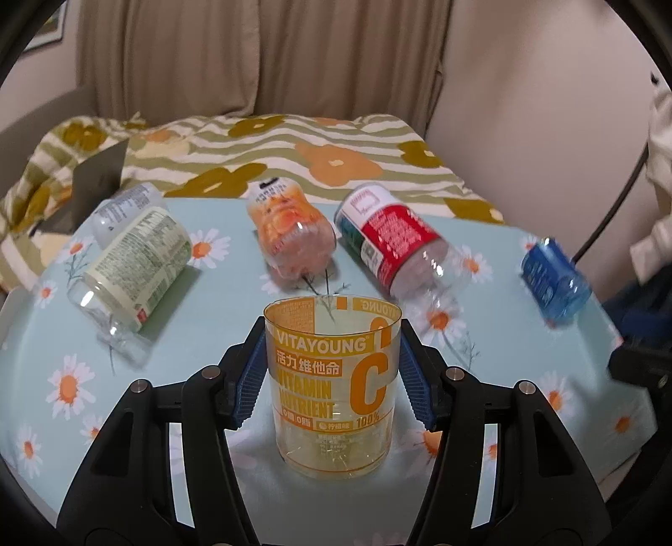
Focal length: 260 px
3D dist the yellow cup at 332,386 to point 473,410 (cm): 4.6
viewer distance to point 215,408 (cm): 6.1
